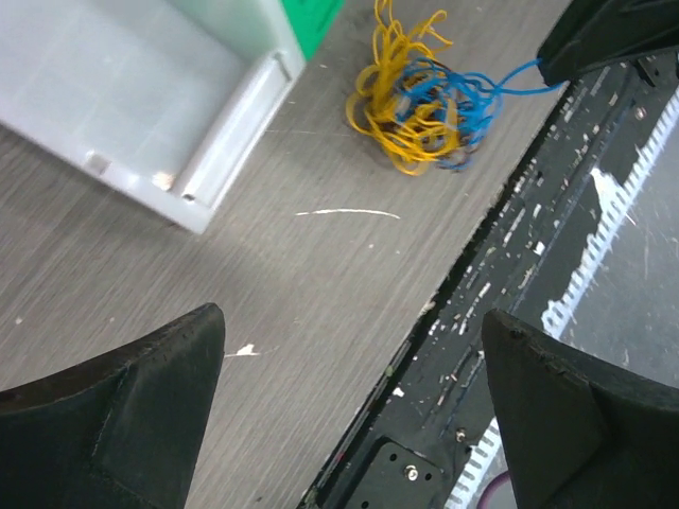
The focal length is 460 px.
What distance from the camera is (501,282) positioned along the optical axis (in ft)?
1.263

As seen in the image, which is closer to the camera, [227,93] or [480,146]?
[227,93]

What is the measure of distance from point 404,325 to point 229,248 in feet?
0.476

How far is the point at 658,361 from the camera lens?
47.4 centimetres

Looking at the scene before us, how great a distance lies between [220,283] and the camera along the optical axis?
0.974 ft

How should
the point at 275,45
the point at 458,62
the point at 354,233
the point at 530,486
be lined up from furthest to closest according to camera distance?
the point at 458,62
the point at 354,233
the point at 275,45
the point at 530,486

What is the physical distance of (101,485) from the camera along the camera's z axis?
0.080 metres

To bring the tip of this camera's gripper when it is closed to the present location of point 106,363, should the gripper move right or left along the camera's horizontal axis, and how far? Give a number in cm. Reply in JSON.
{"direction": "left", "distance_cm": 5.2}

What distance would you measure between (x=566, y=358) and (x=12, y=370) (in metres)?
0.283

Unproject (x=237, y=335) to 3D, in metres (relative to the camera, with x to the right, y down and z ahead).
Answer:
(-0.067, 0.053, 0.303)

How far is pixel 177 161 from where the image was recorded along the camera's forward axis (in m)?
0.279

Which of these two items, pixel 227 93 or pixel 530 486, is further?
pixel 227 93

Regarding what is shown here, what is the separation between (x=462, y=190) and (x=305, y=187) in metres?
0.131

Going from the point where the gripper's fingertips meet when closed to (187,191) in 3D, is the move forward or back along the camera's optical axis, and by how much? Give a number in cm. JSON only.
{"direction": "forward", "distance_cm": 9.2}

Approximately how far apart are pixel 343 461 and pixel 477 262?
0.620 ft

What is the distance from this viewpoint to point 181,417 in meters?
0.114

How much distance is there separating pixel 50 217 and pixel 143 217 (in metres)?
0.047

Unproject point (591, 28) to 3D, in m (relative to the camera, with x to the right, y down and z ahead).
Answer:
(0.099, -0.089, 0.175)

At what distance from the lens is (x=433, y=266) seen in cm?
35.9

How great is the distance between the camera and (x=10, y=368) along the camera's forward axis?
257mm

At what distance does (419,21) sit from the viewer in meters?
0.336

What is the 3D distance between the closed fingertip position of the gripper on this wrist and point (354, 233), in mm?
184

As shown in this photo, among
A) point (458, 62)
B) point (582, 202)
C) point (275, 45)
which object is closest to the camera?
point (275, 45)

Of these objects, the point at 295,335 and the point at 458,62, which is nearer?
the point at 295,335

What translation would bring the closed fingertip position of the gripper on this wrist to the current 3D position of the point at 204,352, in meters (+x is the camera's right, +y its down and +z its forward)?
(-0.042, 0.009, -0.018)

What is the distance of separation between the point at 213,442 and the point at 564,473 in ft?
0.865

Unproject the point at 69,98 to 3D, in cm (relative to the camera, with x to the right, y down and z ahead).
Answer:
(-14.7, -8.5, 25.5)
